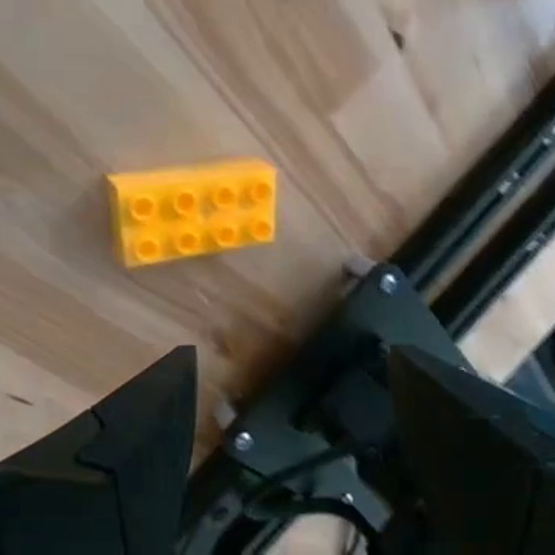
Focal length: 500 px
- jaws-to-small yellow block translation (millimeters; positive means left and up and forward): 33, 14, 89
